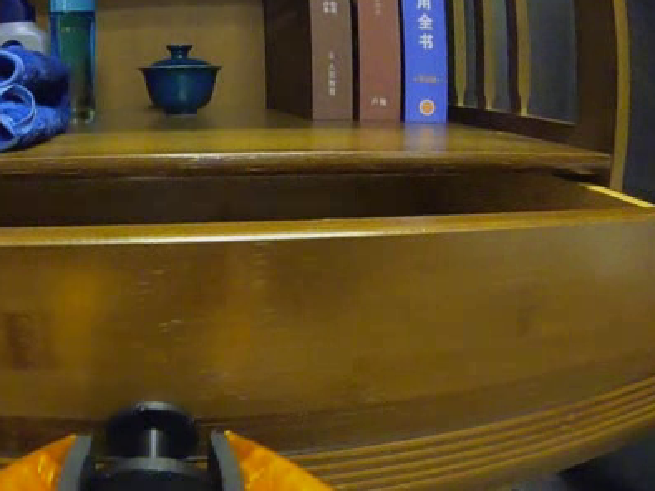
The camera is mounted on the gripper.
I want to know how far the countertop at pixel column 211, row 145 is from the camera. Reply in plain English. -> The scene depth at the countertop at pixel column 211, row 145 is 25.6 centimetres.
Give me the range from the camera to the spot at column 271, row 413. Reply in plain English. -> From where the picture was taken, the spot at column 271, row 413 is about 15.6 centimetres away.
Out of the lidded cup at pixel column 179, row 80 and the spot at column 339, row 178, which is closer in? Reply in plain English. -> Comparing how far the lidded cup at pixel column 179, row 80 and the spot at column 339, row 178 are from the camera, the nearer is the spot at column 339, row 178.
Please determine how far apart the lidded cup at pixel column 179, row 80 and the smaller bottle at pixel column 14, row 24 are. Reply in plain English. -> distance from the lidded cup at pixel column 179, row 80 to the smaller bottle at pixel column 14, row 24 is roughly 16.0 centimetres
Give me the depth of the spot at column 513, row 57. Reply in plain English. -> The camera's distance to the spot at column 513, row 57 comes out to 37.2 centimetres.
